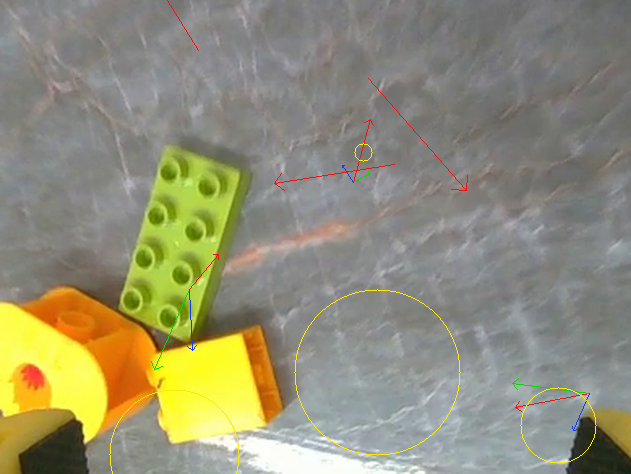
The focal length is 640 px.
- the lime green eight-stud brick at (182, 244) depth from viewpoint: 8.9 inches
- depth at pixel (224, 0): 8.8 inches
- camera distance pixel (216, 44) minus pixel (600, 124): 1.6 inches
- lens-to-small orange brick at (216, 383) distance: 8.5 inches
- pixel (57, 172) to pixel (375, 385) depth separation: 1.5 inches
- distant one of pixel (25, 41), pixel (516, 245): pixel (25, 41)
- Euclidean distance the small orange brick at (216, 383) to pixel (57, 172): 4.3 inches
